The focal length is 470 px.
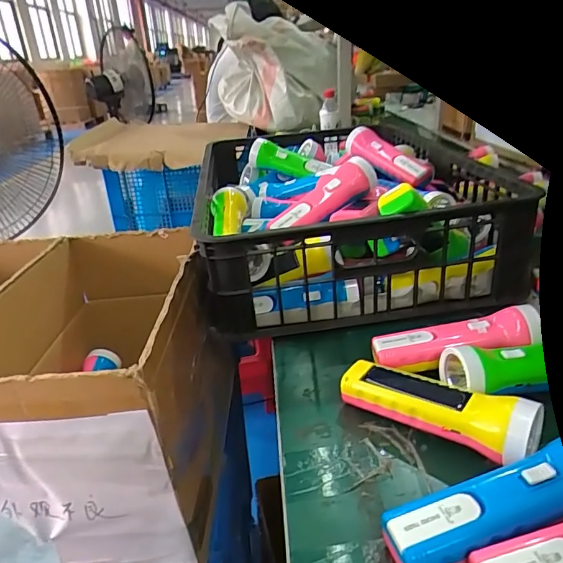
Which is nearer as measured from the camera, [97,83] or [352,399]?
[352,399]

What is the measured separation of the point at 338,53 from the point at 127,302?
0.95 meters

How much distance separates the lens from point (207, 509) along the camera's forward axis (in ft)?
1.66

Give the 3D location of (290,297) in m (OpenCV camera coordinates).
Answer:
(0.010, 0.018, 0.549)

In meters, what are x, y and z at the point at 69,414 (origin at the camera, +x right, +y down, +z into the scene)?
(-0.179, 0.112, 0.398)

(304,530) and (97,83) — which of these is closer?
(304,530)

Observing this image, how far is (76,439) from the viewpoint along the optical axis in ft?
1.34

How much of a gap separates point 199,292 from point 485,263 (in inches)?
13.70

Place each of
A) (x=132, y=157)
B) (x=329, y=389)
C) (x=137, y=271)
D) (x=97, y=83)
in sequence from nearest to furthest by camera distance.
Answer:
1. (x=329, y=389)
2. (x=137, y=271)
3. (x=132, y=157)
4. (x=97, y=83)

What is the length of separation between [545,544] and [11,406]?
0.40 m

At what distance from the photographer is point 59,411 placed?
397 millimetres

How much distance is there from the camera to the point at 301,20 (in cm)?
202.7

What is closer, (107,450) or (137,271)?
(107,450)

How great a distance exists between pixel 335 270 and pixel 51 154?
0.78m

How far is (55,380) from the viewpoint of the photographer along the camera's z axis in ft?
1.25

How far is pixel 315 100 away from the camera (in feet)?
4.84

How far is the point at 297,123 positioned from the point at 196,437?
125.3 centimetres

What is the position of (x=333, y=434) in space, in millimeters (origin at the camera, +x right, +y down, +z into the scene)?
(46, 136, 418)

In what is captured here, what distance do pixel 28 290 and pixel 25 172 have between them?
517mm

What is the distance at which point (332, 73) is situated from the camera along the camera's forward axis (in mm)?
1363

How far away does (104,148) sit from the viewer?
140.9 cm

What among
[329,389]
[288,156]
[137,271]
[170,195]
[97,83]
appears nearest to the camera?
[329,389]

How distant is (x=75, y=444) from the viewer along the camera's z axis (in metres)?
0.41
